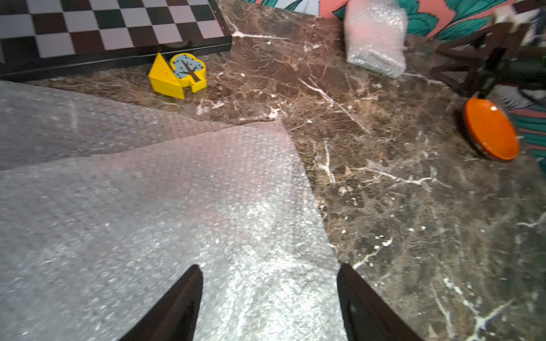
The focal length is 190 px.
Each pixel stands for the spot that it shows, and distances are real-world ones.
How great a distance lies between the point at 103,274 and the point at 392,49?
1.975ft

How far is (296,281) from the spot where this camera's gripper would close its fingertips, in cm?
17.7

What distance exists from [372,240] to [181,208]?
281mm

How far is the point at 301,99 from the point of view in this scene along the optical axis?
0.35 metres

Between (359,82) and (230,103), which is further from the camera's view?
(359,82)

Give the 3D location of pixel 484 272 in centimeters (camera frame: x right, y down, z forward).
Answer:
(38.2, 17.8, 33.9)

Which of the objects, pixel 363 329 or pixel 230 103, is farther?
pixel 230 103

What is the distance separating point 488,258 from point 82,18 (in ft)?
2.42

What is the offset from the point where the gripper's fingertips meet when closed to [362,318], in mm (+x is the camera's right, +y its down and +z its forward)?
(36, 5, -22)

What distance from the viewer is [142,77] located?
0.28 m

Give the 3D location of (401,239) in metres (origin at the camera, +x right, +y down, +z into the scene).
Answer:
(0.217, 0.114, 0.313)

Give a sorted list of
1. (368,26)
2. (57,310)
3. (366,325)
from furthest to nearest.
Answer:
(368,26)
(57,310)
(366,325)

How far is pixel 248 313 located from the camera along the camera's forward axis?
8.51 inches

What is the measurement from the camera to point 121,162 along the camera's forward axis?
233 mm

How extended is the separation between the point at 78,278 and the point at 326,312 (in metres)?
0.28

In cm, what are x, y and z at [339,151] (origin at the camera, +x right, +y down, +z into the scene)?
(12.5, -2.3, 33.6)

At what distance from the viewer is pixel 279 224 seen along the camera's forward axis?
0.26 meters

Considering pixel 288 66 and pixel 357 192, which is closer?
pixel 357 192

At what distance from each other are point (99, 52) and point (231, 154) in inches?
8.04

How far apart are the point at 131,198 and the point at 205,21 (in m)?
0.27

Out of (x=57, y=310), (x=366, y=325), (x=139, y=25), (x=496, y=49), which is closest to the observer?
(x=366, y=325)

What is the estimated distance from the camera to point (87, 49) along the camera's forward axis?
24.0cm

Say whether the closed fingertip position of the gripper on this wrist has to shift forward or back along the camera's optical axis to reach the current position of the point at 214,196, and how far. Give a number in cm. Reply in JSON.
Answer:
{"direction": "forward", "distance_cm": 15.6}

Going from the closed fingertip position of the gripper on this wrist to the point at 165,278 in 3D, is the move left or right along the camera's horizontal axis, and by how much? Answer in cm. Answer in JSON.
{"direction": "left", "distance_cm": 11.2}

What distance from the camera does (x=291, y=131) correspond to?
0.32 metres

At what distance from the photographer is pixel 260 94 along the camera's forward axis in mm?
328

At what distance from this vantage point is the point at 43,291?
182 mm
